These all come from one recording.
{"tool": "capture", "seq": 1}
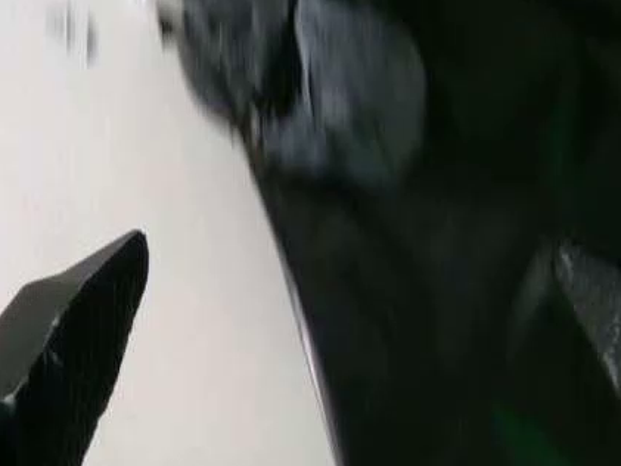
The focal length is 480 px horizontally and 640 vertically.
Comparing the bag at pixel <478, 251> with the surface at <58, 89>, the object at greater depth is the surface at <58, 89>.
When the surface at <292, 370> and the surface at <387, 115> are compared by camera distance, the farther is the surface at <292, 370>.
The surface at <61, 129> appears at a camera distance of 29.0 cm.
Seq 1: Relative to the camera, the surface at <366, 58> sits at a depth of 17.9 cm.
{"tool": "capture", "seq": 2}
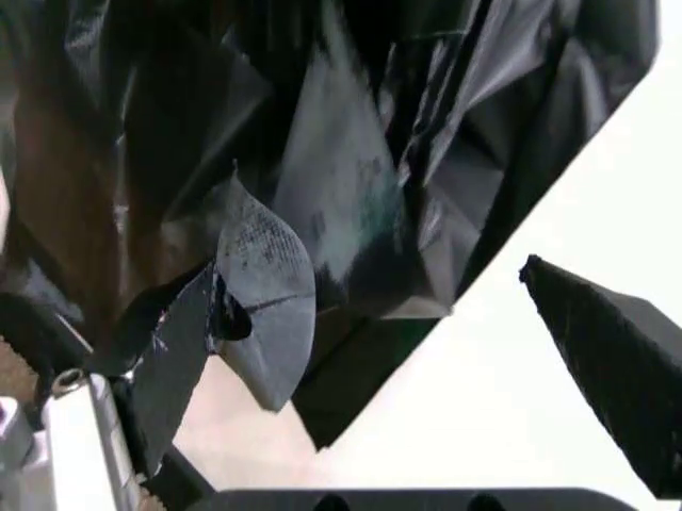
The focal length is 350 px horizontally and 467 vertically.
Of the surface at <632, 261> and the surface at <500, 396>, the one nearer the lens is the surface at <632, 261>.
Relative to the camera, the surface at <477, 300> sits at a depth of 27.4 cm.
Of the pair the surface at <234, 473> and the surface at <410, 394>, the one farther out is the surface at <234, 473>.
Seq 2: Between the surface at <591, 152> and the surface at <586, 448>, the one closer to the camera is the surface at <591, 152>.
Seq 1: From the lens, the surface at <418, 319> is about 20.2 cm away.
